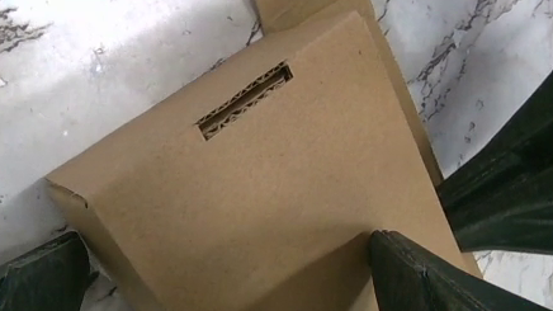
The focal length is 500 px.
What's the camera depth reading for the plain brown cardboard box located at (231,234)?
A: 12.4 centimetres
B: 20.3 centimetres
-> A
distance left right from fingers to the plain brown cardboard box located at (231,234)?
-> Right: 0.2 centimetres.
